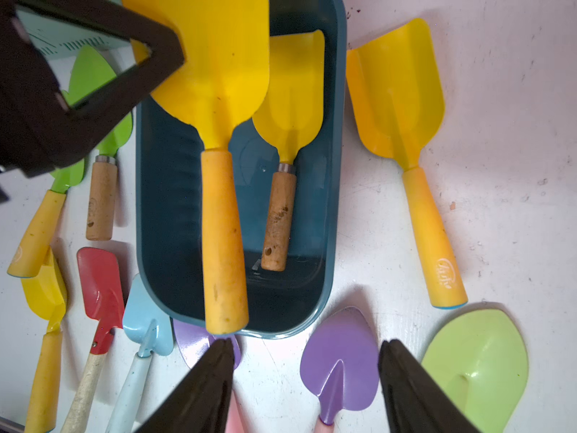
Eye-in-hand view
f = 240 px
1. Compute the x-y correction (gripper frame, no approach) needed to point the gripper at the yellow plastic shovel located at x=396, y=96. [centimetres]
The sideways and vertical offset from the gripper's axis to the yellow plastic shovel located at x=396, y=96 is 6.8 cm to the right and 8.1 cm up.
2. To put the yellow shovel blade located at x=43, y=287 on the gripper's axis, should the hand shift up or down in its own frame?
In the tool frame, pointing straight at the yellow shovel blade located at x=43, y=287 requires the gripper to move down.
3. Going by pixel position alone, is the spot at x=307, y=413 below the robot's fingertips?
Yes.
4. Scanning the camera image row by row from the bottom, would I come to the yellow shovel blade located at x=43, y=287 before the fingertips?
No.
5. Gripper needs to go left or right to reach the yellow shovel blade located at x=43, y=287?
It's left for the yellow shovel blade located at x=43, y=287.
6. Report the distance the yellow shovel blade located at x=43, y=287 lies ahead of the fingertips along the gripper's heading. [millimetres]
Something like 172 mm.
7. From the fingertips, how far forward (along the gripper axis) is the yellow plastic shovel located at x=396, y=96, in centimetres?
Roughly 15.9 cm.
